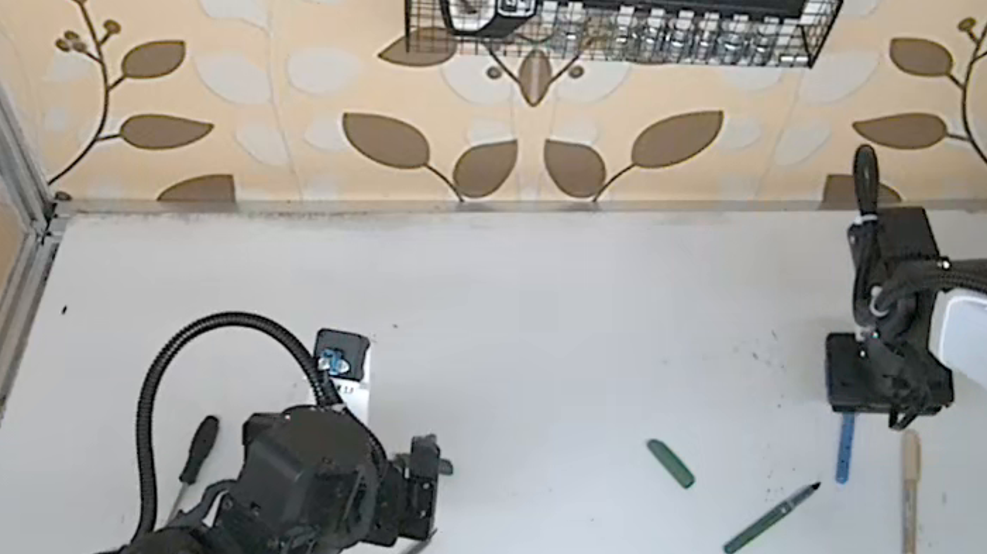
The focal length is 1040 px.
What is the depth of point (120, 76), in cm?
112.5
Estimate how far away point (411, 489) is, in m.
0.71
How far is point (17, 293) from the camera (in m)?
1.22
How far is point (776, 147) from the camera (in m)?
1.20
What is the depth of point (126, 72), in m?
1.12
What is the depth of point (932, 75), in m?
1.12
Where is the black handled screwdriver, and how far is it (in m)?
(191, 467), 0.998 m
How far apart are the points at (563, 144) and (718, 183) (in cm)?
19.5
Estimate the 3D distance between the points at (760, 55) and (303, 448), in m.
0.56
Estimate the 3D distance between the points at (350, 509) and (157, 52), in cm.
68.5
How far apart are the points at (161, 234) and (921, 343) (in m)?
0.85
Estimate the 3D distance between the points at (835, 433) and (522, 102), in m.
0.48
